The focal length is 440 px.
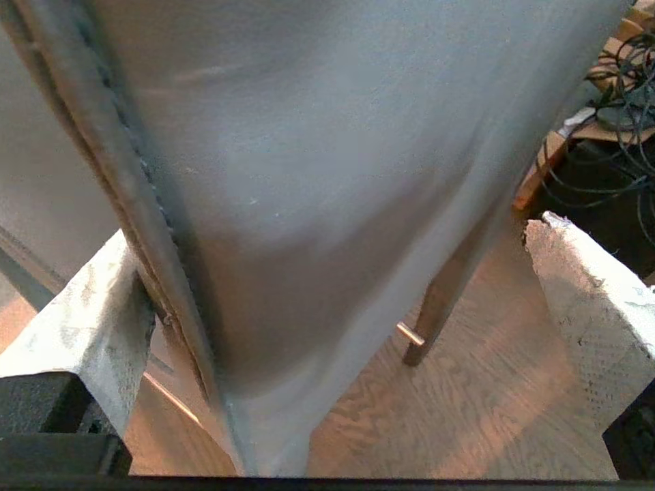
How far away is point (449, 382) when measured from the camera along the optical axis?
80.4 cm

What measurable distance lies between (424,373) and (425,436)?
110 millimetres

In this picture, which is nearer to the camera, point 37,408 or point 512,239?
point 37,408

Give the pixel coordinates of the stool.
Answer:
(301, 136)

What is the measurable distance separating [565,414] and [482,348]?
17.7cm

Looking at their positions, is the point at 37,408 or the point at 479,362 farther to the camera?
the point at 479,362

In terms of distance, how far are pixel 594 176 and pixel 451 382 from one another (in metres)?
0.44

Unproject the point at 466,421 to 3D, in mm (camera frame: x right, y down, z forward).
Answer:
(242, 306, 767)

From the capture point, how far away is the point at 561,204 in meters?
0.85

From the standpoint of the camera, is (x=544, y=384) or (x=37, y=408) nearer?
(x=37, y=408)

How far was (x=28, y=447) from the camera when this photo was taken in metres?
0.07

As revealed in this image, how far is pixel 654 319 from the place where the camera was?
0.09m

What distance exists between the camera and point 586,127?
2.509ft

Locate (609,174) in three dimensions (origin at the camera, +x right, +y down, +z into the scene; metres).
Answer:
(0.482, -0.121, 0.762)

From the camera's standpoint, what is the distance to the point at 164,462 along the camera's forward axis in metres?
0.66

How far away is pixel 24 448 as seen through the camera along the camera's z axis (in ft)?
0.22

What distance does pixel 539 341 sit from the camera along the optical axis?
0.87 meters

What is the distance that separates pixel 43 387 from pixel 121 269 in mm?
34
